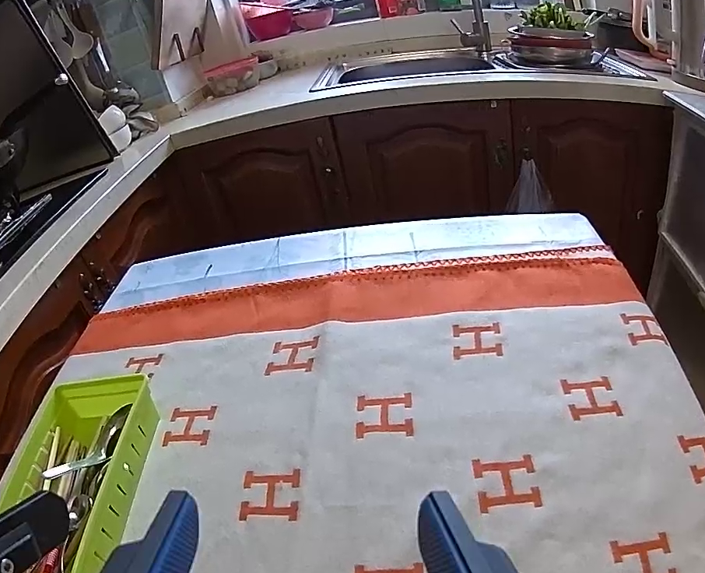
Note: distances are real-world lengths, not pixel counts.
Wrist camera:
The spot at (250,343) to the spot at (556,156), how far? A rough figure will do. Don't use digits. seven hundred eighty-five millimetres
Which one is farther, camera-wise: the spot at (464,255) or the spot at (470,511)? the spot at (464,255)
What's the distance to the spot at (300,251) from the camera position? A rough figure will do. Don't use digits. six hundred fifteen millimetres
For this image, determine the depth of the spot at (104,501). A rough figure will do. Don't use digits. two hundred ninety-two millimetres
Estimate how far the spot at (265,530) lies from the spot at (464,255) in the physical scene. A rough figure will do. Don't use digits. three hundred seventy-six millimetres
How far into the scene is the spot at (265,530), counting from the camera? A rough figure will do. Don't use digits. two hundred ninety-nine millimetres
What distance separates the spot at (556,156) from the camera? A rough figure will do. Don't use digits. nine hundred twenty-seven millimetres
